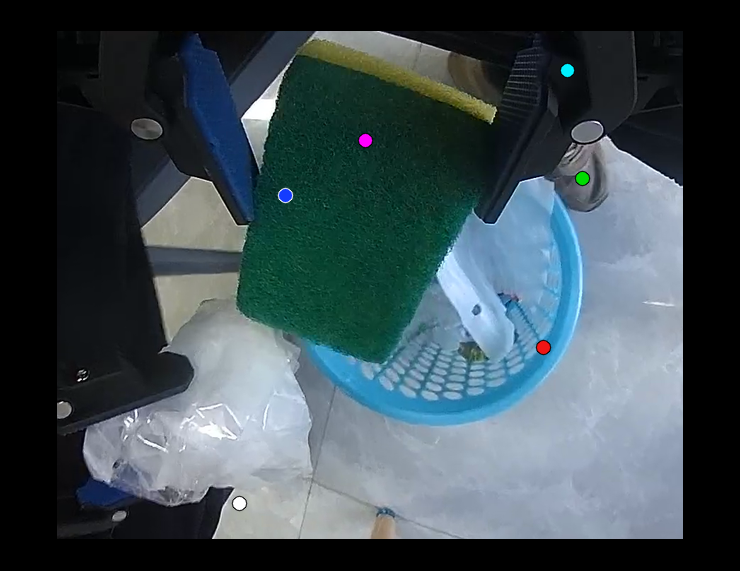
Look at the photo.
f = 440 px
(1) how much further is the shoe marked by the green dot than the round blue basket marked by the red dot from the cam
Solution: 5.0 inches
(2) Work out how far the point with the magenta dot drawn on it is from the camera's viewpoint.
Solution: 4.0 inches
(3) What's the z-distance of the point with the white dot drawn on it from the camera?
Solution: 31.5 inches
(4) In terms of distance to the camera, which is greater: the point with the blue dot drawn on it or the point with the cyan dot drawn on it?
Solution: The point with the blue dot drawn on it
